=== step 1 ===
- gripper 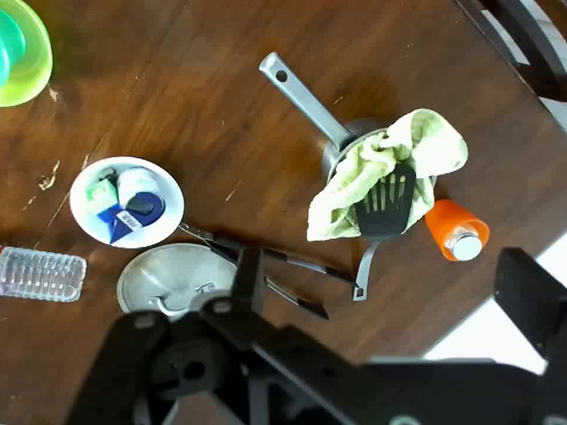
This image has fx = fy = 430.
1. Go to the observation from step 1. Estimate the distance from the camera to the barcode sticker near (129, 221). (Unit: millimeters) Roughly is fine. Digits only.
548
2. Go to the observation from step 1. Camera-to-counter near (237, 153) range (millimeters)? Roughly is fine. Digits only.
598
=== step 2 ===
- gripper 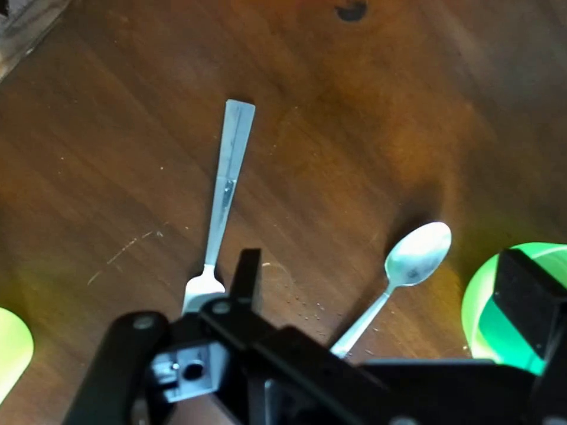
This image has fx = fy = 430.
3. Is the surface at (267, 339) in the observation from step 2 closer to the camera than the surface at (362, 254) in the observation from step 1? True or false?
True
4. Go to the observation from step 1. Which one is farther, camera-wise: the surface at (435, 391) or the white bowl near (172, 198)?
white bowl near (172, 198)
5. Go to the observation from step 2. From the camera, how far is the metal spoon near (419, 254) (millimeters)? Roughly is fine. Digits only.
304
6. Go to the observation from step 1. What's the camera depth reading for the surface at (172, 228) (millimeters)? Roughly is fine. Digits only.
604
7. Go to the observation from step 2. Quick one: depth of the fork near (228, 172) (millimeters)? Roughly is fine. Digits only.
293
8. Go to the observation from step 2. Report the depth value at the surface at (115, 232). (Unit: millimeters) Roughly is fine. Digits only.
303
